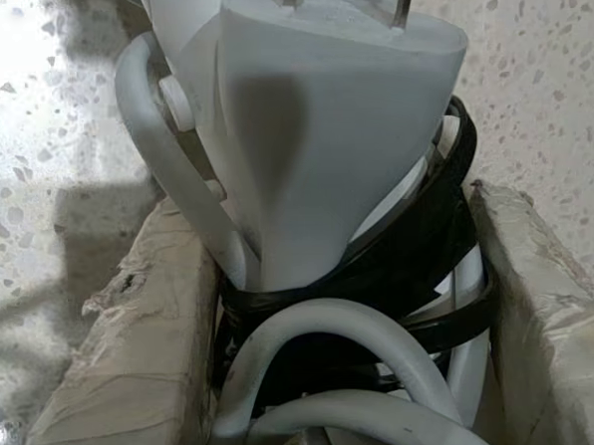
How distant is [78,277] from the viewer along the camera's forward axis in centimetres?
16.5

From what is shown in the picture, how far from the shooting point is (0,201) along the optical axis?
15.5 cm

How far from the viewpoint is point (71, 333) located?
0.168 m

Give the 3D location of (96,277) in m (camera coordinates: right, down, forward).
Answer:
(-0.053, 0.014, 0.167)

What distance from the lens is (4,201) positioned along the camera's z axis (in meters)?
0.155

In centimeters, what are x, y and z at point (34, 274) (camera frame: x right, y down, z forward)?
(-6.8, 1.3, 16.2)

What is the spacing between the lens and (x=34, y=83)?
0.151 m

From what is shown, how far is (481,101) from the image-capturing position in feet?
0.615

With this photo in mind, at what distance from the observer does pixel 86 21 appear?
151mm

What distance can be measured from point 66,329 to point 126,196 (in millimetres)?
39

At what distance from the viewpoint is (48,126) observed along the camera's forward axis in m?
0.154

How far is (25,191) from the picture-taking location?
0.156m

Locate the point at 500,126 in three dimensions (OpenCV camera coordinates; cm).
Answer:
(6.1, -2.9, 19.0)
